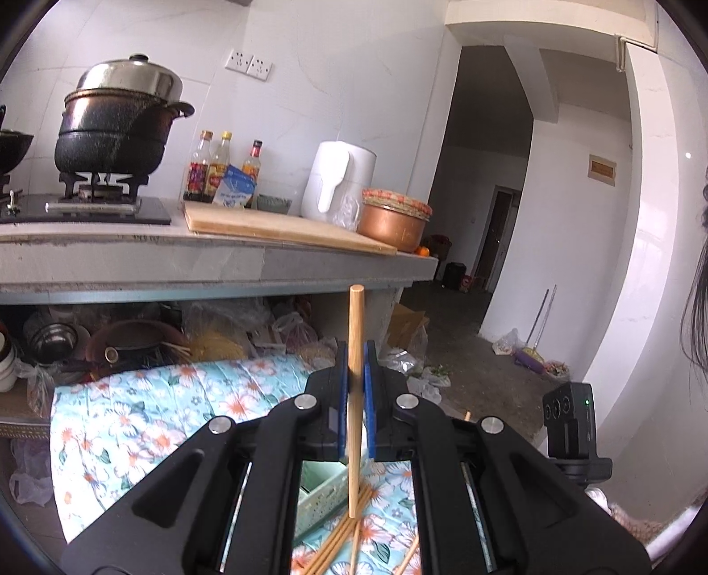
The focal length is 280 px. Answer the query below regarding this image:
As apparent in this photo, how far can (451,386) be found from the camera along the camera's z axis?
1.64 m

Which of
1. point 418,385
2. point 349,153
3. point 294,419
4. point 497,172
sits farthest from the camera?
point 497,172

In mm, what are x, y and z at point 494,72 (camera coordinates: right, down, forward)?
(1658, -2533, 2158)

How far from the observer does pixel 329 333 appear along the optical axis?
0.90 metres

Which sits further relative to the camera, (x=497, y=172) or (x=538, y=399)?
(x=497, y=172)

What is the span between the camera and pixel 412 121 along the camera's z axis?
4.421 ft

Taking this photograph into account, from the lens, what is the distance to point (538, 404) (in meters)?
1.53

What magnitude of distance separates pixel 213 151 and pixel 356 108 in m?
0.70

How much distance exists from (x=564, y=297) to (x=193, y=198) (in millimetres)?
2852

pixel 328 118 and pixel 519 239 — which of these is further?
pixel 519 239

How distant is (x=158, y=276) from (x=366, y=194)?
591 millimetres

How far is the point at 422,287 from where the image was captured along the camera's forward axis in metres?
4.15

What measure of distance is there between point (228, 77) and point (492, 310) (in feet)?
9.41

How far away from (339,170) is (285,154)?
0.28 meters

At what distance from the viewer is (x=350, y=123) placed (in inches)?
42.78

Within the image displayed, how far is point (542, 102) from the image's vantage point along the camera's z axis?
1.70m

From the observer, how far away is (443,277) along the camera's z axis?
4.72 meters

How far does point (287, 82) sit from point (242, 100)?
20.3cm

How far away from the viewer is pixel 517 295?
239.3 centimetres

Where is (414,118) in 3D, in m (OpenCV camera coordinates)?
(0.352, -0.983, 1.353)

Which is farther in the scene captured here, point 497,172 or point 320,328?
point 497,172

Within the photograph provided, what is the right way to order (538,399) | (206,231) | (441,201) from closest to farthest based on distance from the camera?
1. (206,231)
2. (538,399)
3. (441,201)

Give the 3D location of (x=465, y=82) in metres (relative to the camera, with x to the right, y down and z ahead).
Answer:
(1.485, -2.711, 2.662)
